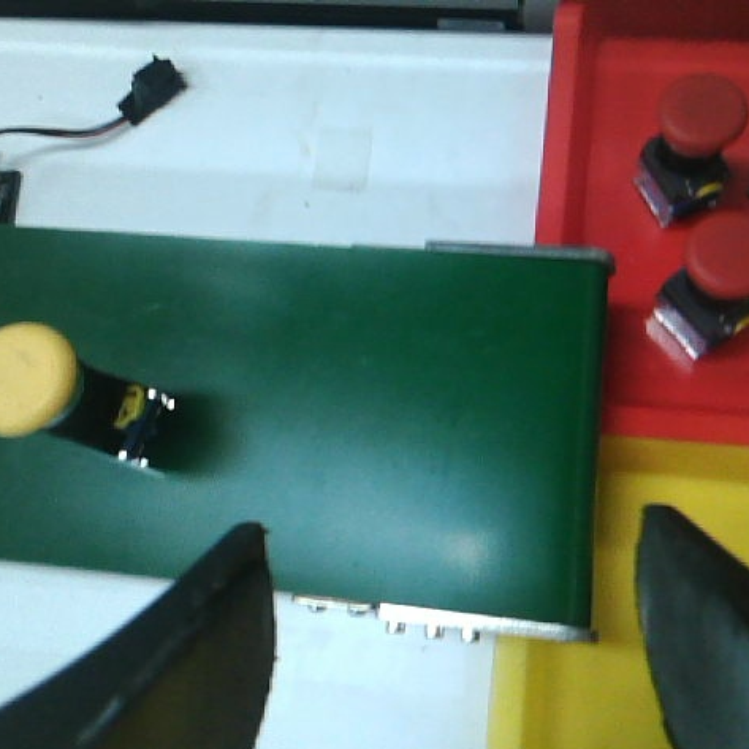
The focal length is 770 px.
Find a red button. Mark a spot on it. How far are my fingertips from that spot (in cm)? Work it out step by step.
Where the fingertips would meet: pixel (459, 574), depth ≈ 11.7 cm
Red button: pixel (705, 111), depth ≈ 32.9 cm
Forward = object depth − fingertip depth = 32.9 − 11.7 = 21.2 cm
Right of the fingertips ≈ 10.5 cm
Down from the fingertips ≈ -13.8 cm
Straight-line distance = √(forward² + right² + down²) = √(21.2² + 10.5² + (-13.8)²) = 27.4 cm
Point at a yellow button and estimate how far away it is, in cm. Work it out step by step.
Pixel: (18, 376)
Edge pixels: (19, 323), (19, 436)
Size in pixels = 436 − 323 = 113 px
Physical size ≈ 3.7 cm
Depth = focal length × physical size ÷ size in pixels = 770 × 3.7 ÷ 113 = 25.2 cm
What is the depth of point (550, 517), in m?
0.293
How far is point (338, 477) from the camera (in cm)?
30.6
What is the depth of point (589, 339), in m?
0.311
